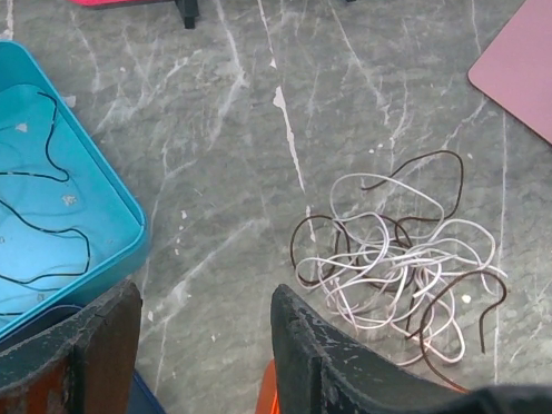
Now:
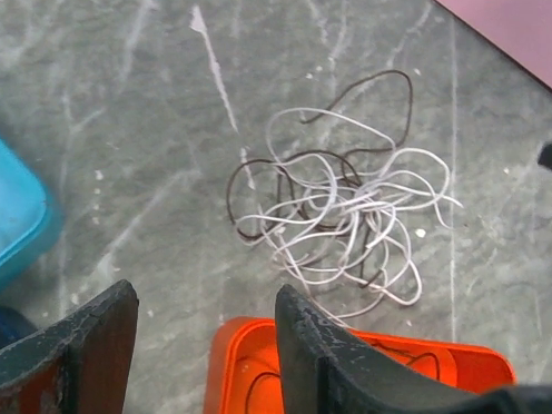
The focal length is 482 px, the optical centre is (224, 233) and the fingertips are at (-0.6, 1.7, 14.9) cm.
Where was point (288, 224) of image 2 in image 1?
[341, 273]
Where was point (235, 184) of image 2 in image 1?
[298, 235]
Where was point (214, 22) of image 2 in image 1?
[293, 101]
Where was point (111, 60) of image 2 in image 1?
[205, 123]
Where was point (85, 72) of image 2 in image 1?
[182, 131]
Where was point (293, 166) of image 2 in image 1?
[351, 224]
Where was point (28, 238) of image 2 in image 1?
[119, 258]
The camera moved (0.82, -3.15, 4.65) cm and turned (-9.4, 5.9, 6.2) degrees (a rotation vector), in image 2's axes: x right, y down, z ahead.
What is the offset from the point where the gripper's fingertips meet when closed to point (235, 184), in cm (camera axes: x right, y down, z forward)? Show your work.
In image 1: (298, 235)
Lens distortion: small
Without the rotation = (298, 235) rotated by (9.4, -5.9, -6.2) degrees = (244, 150)
Shift in y = 150 - 184 = -34 px
Pixels from centre = 150 - 233 = -83 px
Depth = (focal length · move down - pixels from centre · move ahead) / shift = (482 · (-3.15) - (-83) · 4.65) / (-34) = (-1518.3 - (-385.95)) / (-34) = -1132.35 / (-34) = 33.3 cm
Right of the camera = (x - centre x) · depth / focal length = (235 - 224) · 33.3 / 482 = 0.8 cm
Down from the camera = (y - centre y) · depth / focal length = (184 - 233) · 33.3 / 482 = -3.4 cm
From the fingertips = (right, down, depth) - fingertips = (0.8, -3.4, 33.3) - (-0.6, 1.7, 14.9) = (1.4, -5.1, 18.4) cm
Would closing now pinch that exact spot? no
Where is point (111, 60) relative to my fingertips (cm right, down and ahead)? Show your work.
In image 1: (205, 123)
Lens distortion: small
Without the rotation = (205, 123) rotated by (9.4, -5.9, -6.2) degrees = (135, 40)
Shift in x = 135 - 111 = 24 px
Pixels from centre = 135 - 224 = -89 px
Depth = (focal length · move right - pixels from centre · move ahead) / shift = (482 · 0.82 - (-89) · 4.65) / 24 = (395.24 - (-413.85)) / 24 = 809.09 / 24 = 33.7 cm
Right of the camera = (x - centre x) · depth / focal length = (111 - 224) · 33.7 / 482 = -7.9 cm
Down from the camera = (y - centre y) · depth / focal length = (60 - 233) · 33.7 / 482 = -12.1 cm
From the fingertips = (right, down, depth) - fingertips = (-7.9, -12.1, 33.7) - (-0.6, 1.7, 14.9) = (-7.3, -13.8, 18.8) cm
Would closing now pinch that exact spot? no
